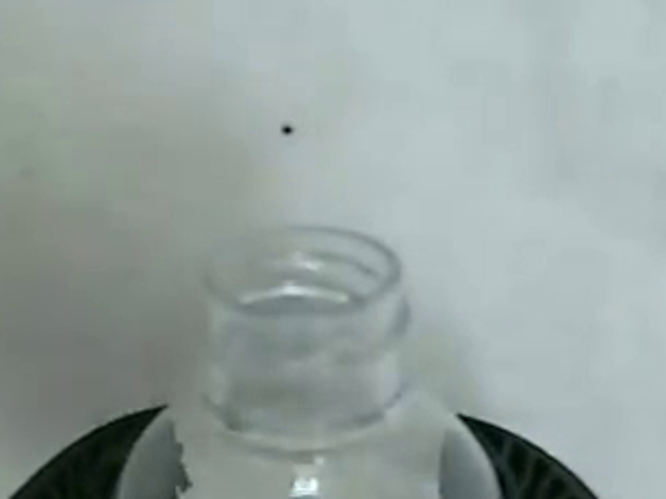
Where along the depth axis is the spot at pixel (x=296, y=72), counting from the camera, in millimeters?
110 mm, roughly.
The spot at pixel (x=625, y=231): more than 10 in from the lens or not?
Nope
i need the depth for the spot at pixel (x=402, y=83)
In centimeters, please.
The camera is 11.0 cm from the spot at pixel (x=402, y=83).
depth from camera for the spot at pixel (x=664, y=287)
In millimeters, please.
The depth is 118 mm.
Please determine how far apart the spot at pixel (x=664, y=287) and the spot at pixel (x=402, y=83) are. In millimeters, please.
It's about 40 mm.
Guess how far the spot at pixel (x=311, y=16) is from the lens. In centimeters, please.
Roughly 10.8 cm.
